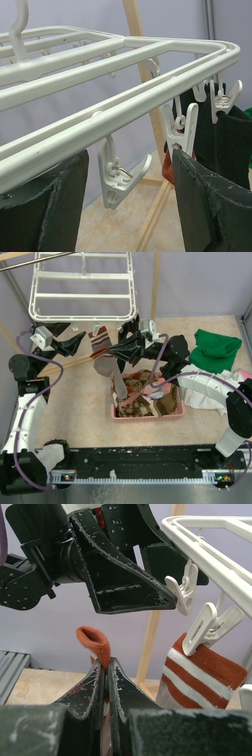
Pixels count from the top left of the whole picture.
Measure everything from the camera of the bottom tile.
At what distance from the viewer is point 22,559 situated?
30.2cm

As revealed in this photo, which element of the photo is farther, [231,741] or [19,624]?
[19,624]

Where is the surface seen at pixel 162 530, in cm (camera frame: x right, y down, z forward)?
(4.2, -11.5, 26.4)

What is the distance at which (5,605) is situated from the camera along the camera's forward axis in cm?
29.7

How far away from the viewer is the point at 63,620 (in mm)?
685

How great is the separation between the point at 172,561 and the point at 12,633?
0.617 metres

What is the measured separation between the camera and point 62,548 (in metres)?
0.266

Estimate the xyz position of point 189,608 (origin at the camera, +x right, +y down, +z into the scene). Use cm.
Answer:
(6.5, -2.2, 23.5)

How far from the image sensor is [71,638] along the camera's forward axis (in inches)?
28.17

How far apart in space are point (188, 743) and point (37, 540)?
0.907ft

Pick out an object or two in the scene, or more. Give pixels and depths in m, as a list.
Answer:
- rust-orange-cuffed knitted sock [94, 639]: 0.142 m

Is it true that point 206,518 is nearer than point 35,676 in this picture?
Yes

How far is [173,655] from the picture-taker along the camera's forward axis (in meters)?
0.196

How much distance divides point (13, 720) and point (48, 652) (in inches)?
29.47

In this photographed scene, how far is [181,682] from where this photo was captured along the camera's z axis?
0.625 ft

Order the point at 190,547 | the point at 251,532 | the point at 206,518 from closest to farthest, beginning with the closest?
the point at 190,547 → the point at 251,532 → the point at 206,518

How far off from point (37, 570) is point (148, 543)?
0.137m

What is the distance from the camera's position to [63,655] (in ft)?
2.448
